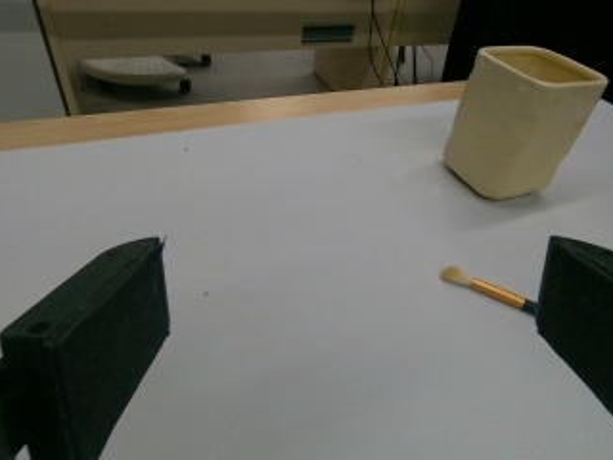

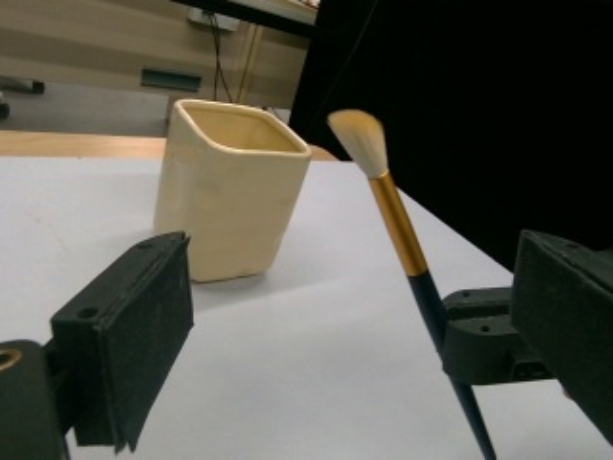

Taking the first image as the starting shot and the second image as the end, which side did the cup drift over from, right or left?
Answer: Right
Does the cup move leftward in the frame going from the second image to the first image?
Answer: No
